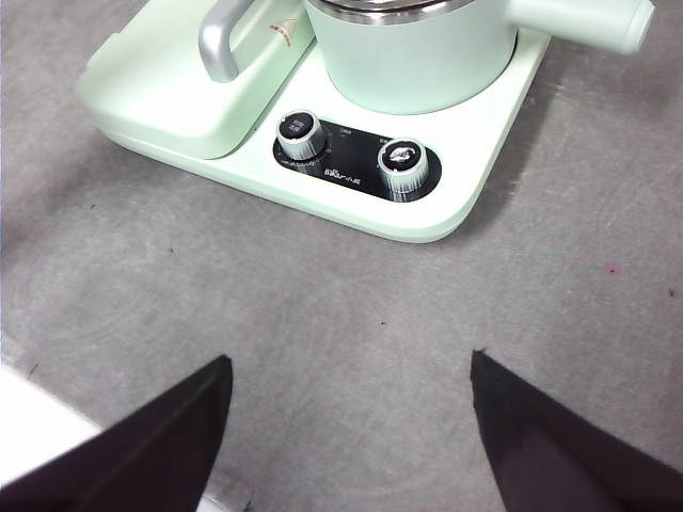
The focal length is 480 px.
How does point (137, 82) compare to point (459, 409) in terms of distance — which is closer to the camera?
point (459, 409)

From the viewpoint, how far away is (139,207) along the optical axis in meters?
0.450

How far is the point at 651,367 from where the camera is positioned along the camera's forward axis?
11.89 inches

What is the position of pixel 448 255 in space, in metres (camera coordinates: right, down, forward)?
(0.075, 0.001, 0.366)

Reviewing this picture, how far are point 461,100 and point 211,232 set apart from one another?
23.3 centimetres

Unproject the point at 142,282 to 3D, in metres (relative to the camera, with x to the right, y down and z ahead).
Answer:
(-0.176, 0.024, 0.410)

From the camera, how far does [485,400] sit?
0.109 m

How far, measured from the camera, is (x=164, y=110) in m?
0.374

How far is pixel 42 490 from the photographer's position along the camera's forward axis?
0.068 metres

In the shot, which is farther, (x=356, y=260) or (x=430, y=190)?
(x=356, y=260)

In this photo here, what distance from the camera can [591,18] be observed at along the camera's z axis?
11.38 inches

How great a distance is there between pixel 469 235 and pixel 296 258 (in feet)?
0.453

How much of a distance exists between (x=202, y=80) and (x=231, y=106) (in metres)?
0.038

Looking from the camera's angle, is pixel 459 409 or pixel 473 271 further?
pixel 473 271

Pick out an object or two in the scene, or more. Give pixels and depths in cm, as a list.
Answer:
- steamer (423, 64): 32.4 cm

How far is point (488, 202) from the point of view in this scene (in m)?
0.380

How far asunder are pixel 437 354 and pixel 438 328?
0.76 inches

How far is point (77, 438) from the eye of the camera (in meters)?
0.356
